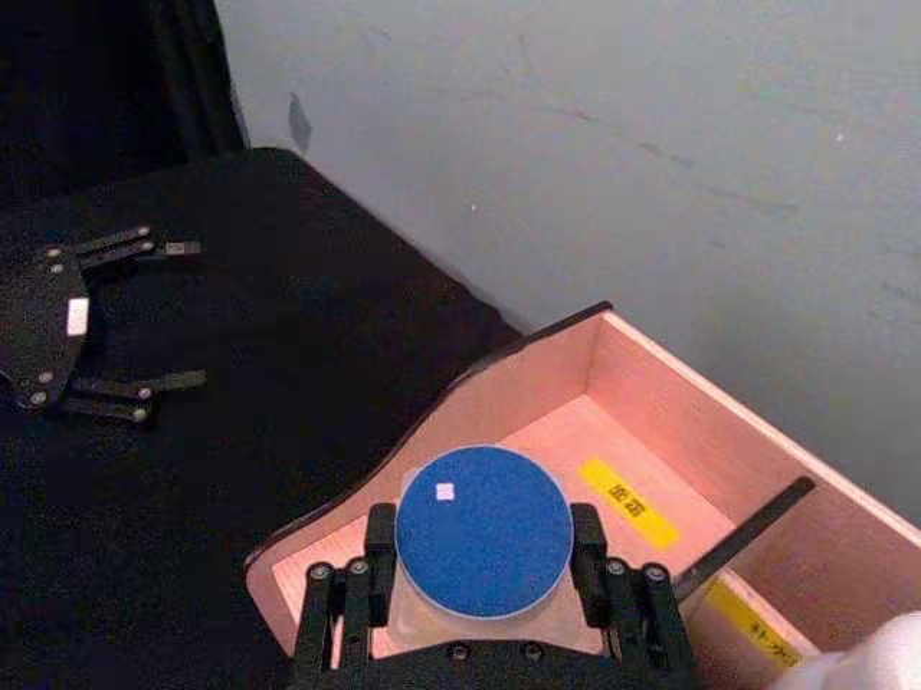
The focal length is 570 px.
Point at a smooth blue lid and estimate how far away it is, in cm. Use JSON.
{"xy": [482, 531], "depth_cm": 14.5}
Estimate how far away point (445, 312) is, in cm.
48.5
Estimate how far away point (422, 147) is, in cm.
48.4
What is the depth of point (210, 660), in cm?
28.0
